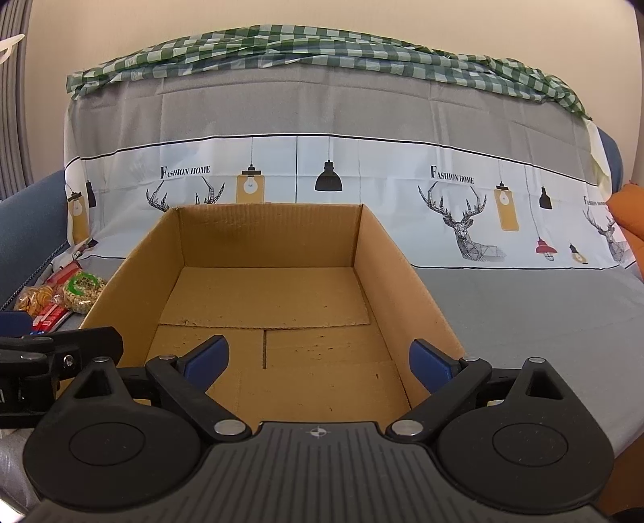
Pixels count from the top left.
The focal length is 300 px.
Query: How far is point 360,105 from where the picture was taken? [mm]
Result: About 601 mm.
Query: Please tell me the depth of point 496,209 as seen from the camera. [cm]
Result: About 64.1 cm.
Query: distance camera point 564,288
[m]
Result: About 0.485 m.
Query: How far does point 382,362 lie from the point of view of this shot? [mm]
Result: About 305 mm.
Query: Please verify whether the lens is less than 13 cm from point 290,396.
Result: No.
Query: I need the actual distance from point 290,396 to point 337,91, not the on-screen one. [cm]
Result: About 61.6 cm.
